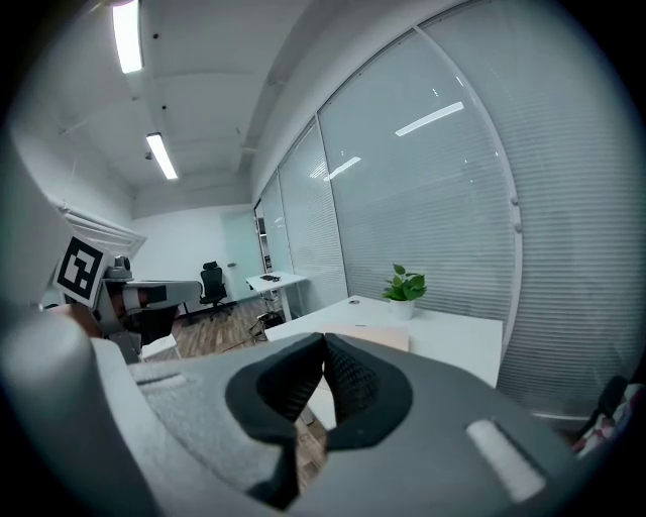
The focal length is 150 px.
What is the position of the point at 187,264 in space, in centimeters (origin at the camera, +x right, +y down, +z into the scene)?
(-324.2, 13.3, 290.7)

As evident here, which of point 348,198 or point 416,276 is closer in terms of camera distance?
point 416,276

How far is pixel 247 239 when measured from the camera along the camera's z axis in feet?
12.072

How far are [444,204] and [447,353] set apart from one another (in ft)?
2.078

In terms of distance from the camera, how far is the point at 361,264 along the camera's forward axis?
110.8 centimetres

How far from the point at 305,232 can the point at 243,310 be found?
8.110ft

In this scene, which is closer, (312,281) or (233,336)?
(312,281)

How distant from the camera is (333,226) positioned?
1284mm

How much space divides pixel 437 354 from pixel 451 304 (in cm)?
44.5

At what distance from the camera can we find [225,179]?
11.077 feet

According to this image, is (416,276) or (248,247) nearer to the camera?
(416,276)

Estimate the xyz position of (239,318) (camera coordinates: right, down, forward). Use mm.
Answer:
(-1620, 1160, 2613)

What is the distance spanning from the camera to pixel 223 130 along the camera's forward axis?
1.973m

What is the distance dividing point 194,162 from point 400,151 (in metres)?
4.078

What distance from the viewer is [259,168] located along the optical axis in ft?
8.886

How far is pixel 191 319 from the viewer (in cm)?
267.0

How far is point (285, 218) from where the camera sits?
211.2 centimetres
